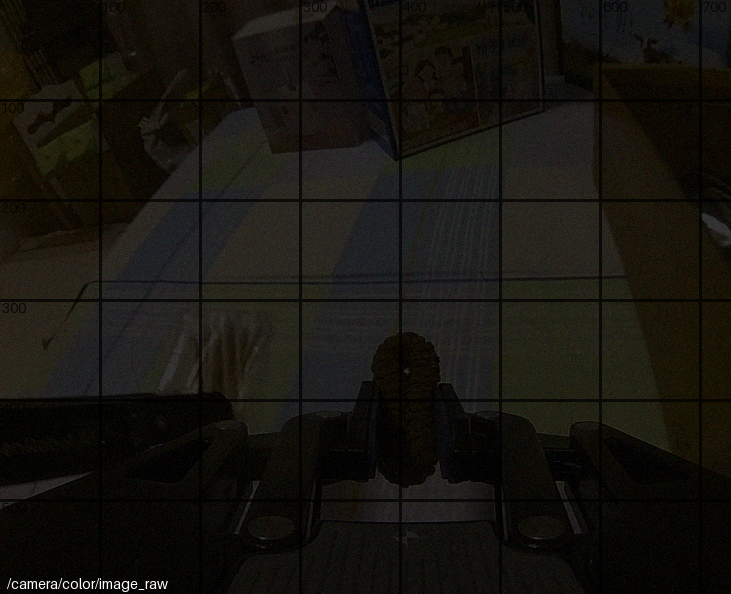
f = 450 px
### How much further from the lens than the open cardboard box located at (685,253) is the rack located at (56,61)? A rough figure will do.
about 119 centimeters

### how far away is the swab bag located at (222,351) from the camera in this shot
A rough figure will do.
about 20 centimeters

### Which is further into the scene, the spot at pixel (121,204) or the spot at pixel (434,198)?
the spot at pixel (121,204)

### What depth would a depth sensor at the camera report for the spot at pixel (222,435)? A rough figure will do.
about 9 centimeters

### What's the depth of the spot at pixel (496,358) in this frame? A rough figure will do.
about 32 centimeters

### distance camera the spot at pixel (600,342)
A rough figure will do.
about 30 centimeters

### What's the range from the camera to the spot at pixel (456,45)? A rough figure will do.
about 46 centimeters

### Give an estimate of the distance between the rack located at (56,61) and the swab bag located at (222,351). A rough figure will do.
about 194 centimeters

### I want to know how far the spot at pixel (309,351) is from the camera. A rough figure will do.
about 36 centimeters

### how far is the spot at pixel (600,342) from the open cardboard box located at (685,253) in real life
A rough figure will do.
about 12 centimeters

